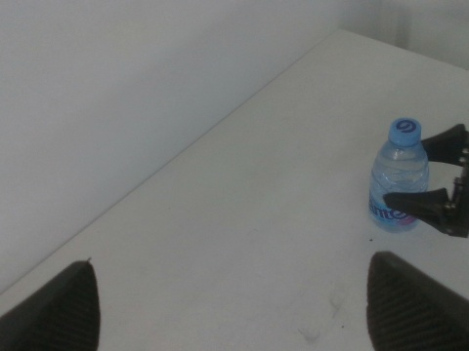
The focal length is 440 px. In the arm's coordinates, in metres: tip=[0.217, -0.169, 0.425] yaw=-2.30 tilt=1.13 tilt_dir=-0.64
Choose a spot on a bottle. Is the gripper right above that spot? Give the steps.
Bottle: at (400, 172)
Where the gripper would land: below the picture
Error right in the picture ~ 0.139 m
Error up in the picture ~ 0.266 m
Picture right, in the arm's axes = (cos(yaw), sin(yaw)) = (cos(-2.30), sin(-2.30)) = (-0.666, -0.746)
Picture up, in the arm's axes = (-sin(yaw), cos(yaw)) = (0.746, -0.666)
Move = error right * picture right + error up * picture up = 0.139 * (-0.666, -0.746) + 0.266 * (0.746, -0.666) = (0.106, -0.281) m
New position = tip + move = (0.217, -0.169) + (0.106, -0.281) = (0.323, -0.450) m
Distance to move = sqrt(0.106**2 + (-0.281)**2) = 0.300 m
Lined up (within 0.02 m)? 0.300 >= 0.02, so no
